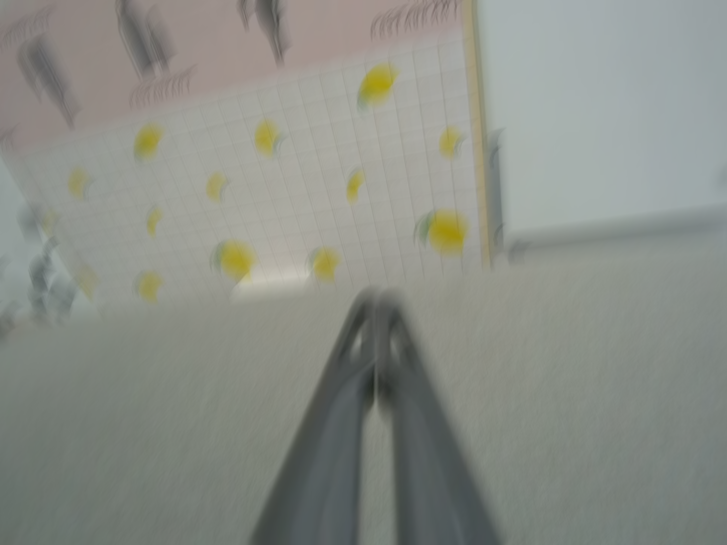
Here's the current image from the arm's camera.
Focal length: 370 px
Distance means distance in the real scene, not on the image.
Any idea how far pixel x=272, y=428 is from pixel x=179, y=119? about 85.9 centimetres
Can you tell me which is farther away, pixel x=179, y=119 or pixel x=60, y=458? pixel x=179, y=119
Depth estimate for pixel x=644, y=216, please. about 97.8 centimetres
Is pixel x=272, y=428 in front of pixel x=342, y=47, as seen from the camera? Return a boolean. true
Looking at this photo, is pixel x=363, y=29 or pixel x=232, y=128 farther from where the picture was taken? pixel x=232, y=128
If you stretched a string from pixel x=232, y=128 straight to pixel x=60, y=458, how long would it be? about 76.0 centimetres
